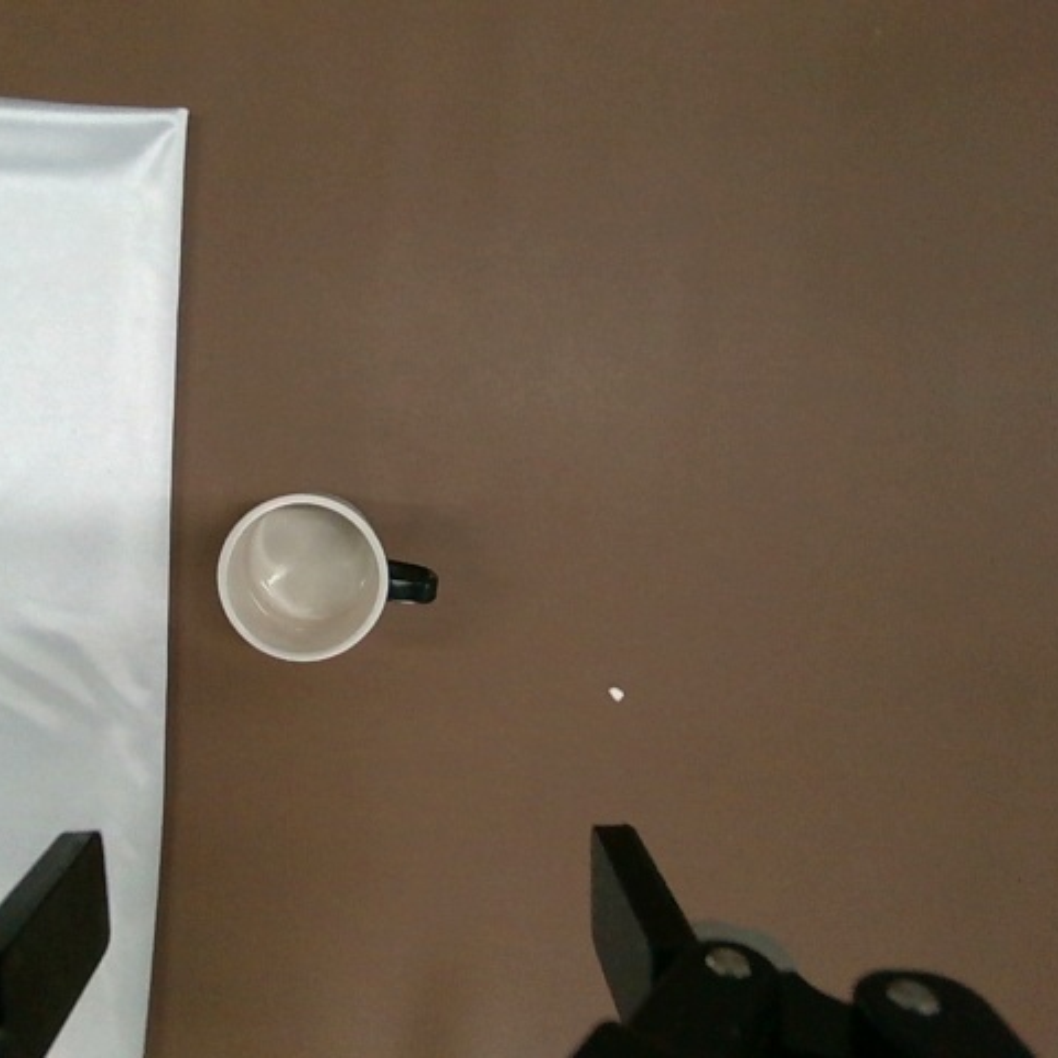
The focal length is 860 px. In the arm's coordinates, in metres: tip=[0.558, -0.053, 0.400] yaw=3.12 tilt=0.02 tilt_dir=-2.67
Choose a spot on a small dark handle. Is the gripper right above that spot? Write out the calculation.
Small dark handle: at (413, 583)
Going straight down, the gripper lands at: (372, 573)
Error right in the picture ≈ 0.024 m
Error up in the picture ≈ -0.005 m
Picture right, in the arm's axes = (cos(yaw), sin(yaw)) = (cos(3.12), sin(3.12)) = (-1.000, 0.022)
Picture up, in the arm's axes = (-sin(yaw), cos(yaw)) = (-0.022, -1.000)
Move = error right · picture right + error up · picture up = 0.024 · (-1.000, 0.022) + (-0.005) · (-0.022, -1.000) = (-0.024, 0.006) m
New position = tip + move = (0.558, -0.053) + (-0.024, 0.006) = (0.534, -0.047) m
Length of the move = √((-0.024)² + 0.006²) = 0.025 m
Lined up (within 0.02 m)? 0.025 ≥ 0.02, so no
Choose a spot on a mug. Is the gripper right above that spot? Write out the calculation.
Mug: at (305, 574)
Going straight down, the gripper lands at: (372, 573)
Error right in the picture ≈ -0.045 m
Error up in the picture ≈ -0.009 m
Picture right, in the arm's axes = (cos(yaw), sin(yaw)) = (cos(3.12), sin(3.12)) = (-1.000, 0.022)
Picture up, in the arm's axes = (-sin(yaw), cos(yaw)) = (-0.022, -1.000)
Move = error right · picture right + error up · picture up = -0.045 · (-1.000, 0.022) + (-0.009) · (-0.022, -1.000) = (0.045, 0.008) m
New position = tip + move = (0.558, -0.053) + (0.045, 0.008) = (0.603, -0.045) m
Length of the move = √(0.045² + 0.008²) = 0.046 m
Lined up (within 0.02 m)? 0.046 ≥ 0.02, so no
